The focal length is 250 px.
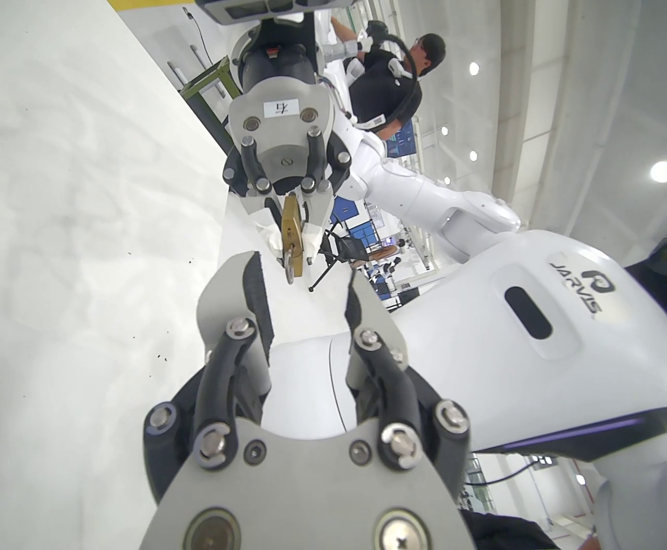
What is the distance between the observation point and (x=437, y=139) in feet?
16.926

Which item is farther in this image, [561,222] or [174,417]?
[561,222]

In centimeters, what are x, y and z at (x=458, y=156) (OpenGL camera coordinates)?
(307.6, 261.2, -521.7)

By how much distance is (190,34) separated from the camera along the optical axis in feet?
7.186

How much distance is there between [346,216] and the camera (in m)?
5.139

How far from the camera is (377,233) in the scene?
546.2 centimetres

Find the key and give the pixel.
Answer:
[287,271]

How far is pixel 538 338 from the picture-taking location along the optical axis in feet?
0.856

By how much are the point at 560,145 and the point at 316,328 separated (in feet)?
15.197

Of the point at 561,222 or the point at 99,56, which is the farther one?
the point at 561,222

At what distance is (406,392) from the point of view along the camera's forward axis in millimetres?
67

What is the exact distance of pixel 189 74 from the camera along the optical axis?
193.3 cm

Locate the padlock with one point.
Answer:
(293,235)

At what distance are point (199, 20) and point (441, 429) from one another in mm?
4006

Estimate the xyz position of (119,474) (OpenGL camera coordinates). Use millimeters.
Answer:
(-168, -169, -197)

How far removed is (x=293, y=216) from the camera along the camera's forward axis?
145 millimetres

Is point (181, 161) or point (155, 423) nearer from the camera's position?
point (155, 423)

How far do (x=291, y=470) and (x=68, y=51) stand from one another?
0.512 meters

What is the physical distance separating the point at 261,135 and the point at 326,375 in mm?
323
